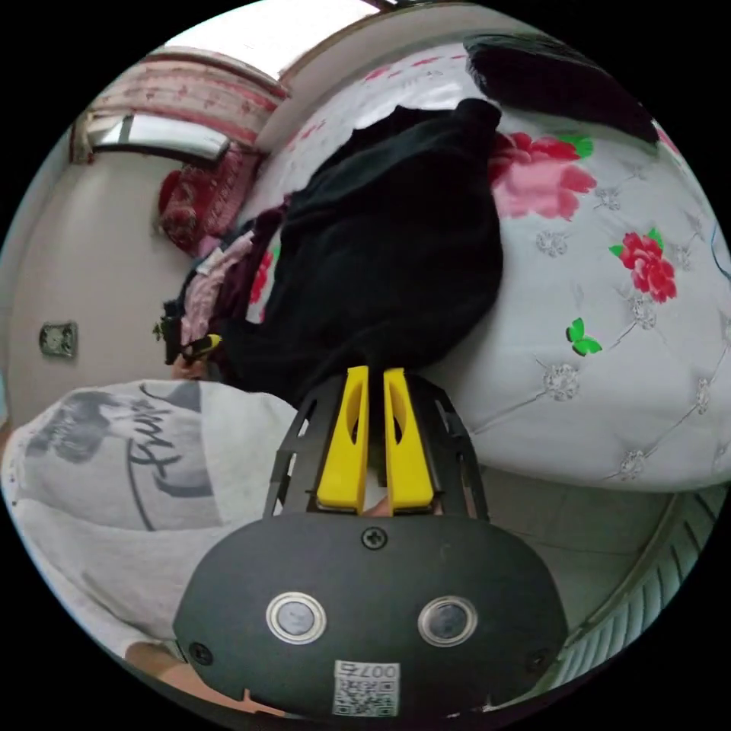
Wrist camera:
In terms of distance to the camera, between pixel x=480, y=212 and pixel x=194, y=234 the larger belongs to pixel x=194, y=234.
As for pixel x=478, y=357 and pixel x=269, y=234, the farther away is pixel x=269, y=234.
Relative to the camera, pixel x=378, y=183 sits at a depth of 11 inches.
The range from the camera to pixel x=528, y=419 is 7 inches.
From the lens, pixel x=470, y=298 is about 9 inches away.
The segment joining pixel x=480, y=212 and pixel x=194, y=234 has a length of 90 inches.
